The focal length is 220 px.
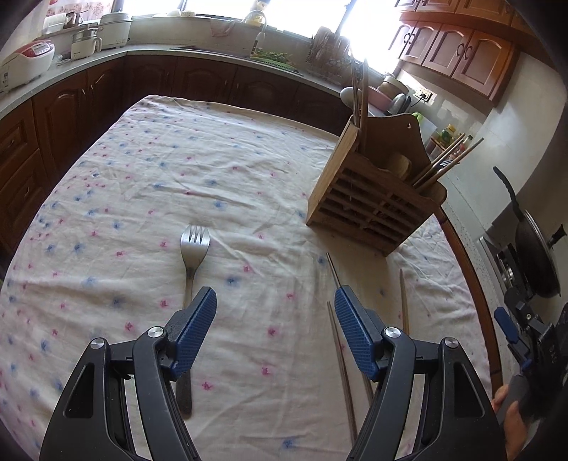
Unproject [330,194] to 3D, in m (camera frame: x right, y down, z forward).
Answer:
(0.067, -0.044, 0.248)

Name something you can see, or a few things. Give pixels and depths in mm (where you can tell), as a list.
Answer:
- black pan (533, 255)
- metal fork (193, 248): 195 mm
- wooden chopstick (404, 301): 257 mm
- rice cooker (26, 64)
- wooden utensil holder (369, 198): 240 mm
- flowered tablecloth (177, 170): 271 mm

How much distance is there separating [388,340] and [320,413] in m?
0.139

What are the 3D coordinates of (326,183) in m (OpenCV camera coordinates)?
(0.064, -0.059, 0.253)

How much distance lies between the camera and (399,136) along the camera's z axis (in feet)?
0.756

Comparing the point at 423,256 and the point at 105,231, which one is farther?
the point at 423,256

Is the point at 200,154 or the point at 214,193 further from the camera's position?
the point at 200,154

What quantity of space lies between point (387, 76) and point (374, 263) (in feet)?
5.581

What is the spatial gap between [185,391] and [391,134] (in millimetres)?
347

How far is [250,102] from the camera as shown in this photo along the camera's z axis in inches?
42.75

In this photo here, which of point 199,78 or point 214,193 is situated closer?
point 214,193

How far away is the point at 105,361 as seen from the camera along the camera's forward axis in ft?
0.167

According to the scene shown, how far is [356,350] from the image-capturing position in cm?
7.8

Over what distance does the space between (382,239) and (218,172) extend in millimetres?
249

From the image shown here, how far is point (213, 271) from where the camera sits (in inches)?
7.90

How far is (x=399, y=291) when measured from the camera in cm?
26.7

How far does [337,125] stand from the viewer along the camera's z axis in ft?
3.864

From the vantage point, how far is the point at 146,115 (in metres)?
0.342
